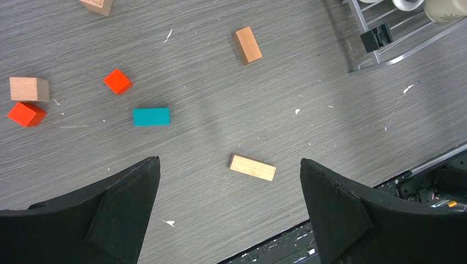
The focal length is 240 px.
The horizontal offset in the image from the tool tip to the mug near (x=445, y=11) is 312 mm right.
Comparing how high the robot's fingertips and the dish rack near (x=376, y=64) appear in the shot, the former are lower.
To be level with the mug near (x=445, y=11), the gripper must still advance 276 mm.
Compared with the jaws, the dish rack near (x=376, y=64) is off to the right.
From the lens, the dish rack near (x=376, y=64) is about 358 mm away.
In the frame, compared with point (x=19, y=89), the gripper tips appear lower.
